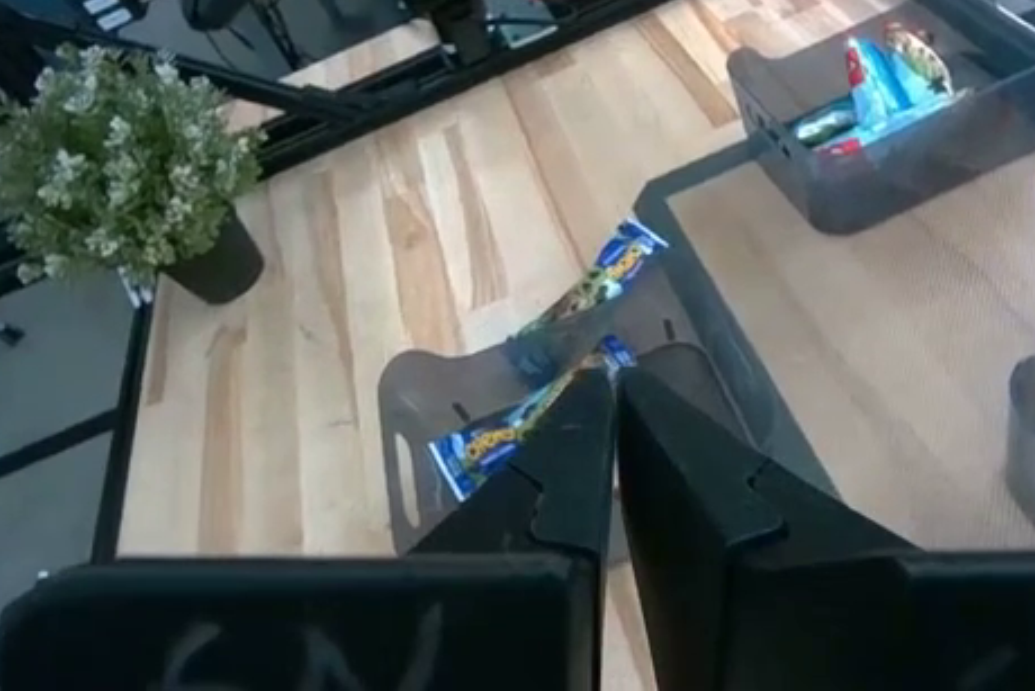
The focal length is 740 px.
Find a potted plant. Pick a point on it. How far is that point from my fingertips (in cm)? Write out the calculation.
Where the fingertips would meet: at (625, 403), depth ≈ 10.9 cm
Potted plant: at (118, 172), depth ≈ 48.1 cm
Forward = object depth - fingertip depth = 48.1 - 10.9 = 37.2 cm
Right of the fingertips ≈ -29.9 cm
Down from the fingertips ≈ -8.9 cm
Total distance = √(forward² + right² + down²) = √(37.2² + (-29.9)² + (-8.9)²) = 48.5 cm
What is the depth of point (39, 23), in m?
0.583
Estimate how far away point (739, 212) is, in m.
0.527
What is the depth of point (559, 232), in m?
0.568
